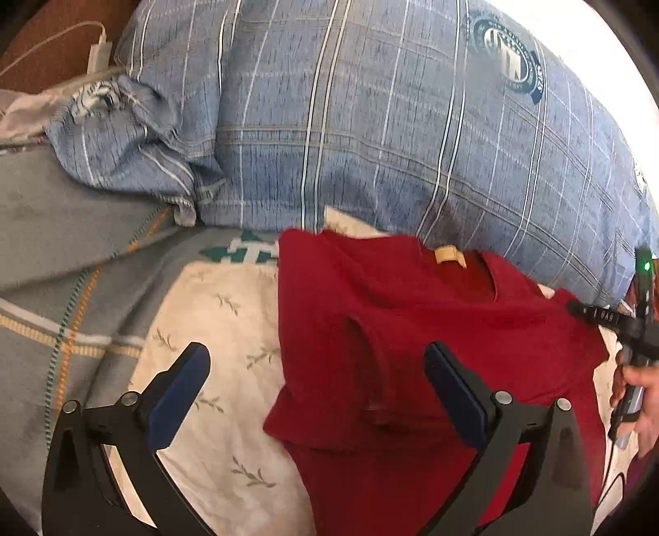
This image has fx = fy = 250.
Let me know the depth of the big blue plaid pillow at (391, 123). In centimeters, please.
~23.2 centimeters

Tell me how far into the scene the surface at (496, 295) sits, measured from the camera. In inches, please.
~9.0 inches

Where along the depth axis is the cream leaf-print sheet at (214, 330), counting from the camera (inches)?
~6.4 inches

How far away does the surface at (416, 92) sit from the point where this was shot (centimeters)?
~21.8 centimeters

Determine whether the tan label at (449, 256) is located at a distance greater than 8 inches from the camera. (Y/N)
Y

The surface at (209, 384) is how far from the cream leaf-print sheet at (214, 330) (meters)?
~0.040 meters

